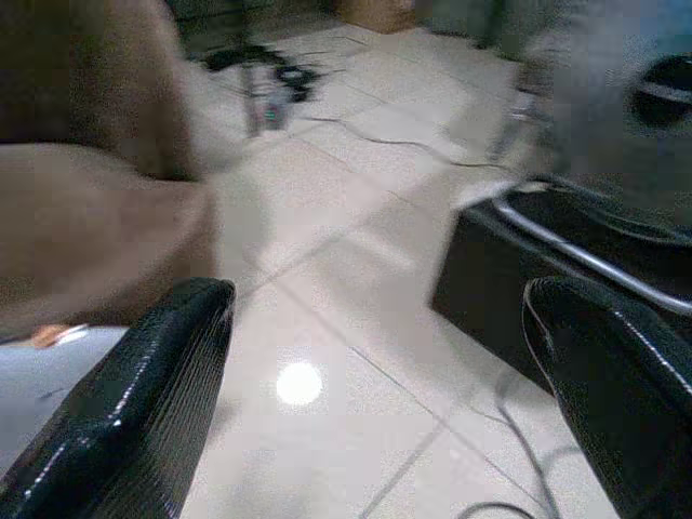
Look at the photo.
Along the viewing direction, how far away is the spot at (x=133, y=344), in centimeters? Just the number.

6.8

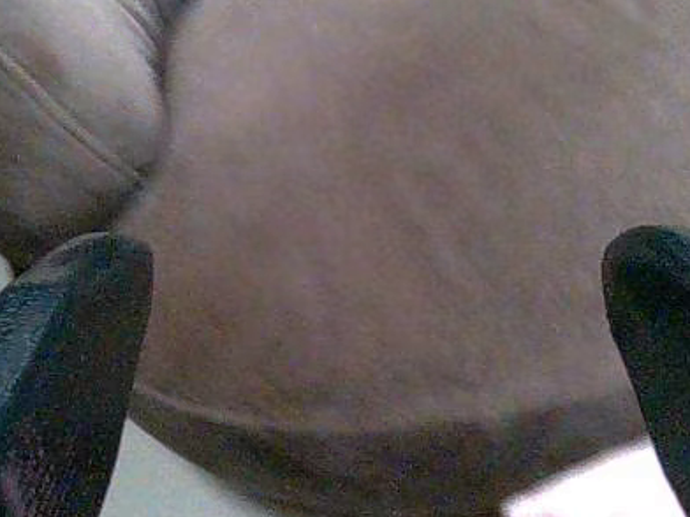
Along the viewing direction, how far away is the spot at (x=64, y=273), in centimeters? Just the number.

7.9

